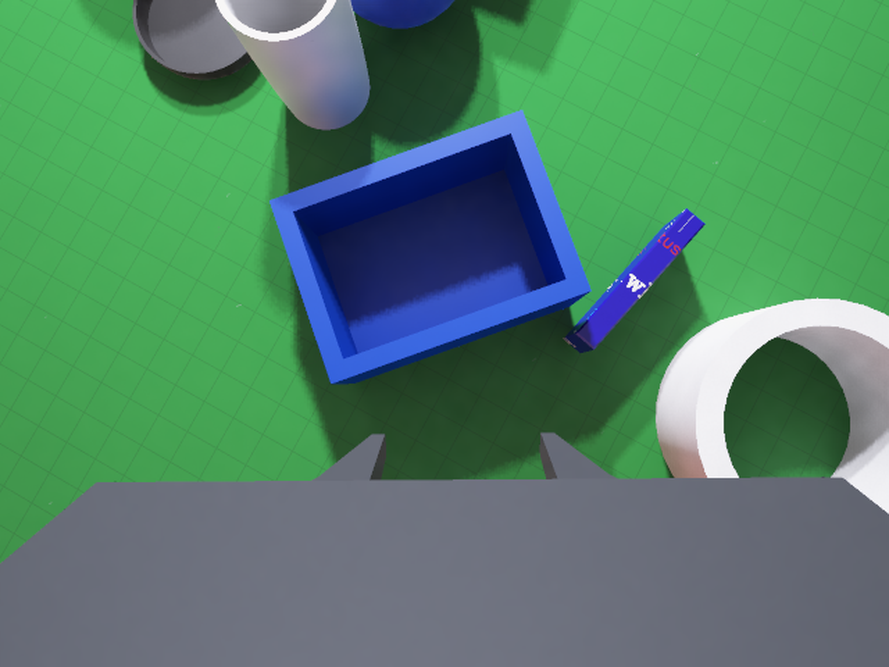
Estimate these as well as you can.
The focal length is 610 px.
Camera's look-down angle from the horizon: 85°
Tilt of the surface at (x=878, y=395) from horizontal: 90°
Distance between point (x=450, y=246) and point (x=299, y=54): 100 millimetres
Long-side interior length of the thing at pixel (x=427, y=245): 91 millimetres
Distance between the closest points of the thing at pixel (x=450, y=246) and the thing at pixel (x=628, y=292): 8 millimetres
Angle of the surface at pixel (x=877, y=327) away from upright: 90°
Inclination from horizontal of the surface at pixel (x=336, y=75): 89°
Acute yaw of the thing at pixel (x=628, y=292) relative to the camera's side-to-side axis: 48°
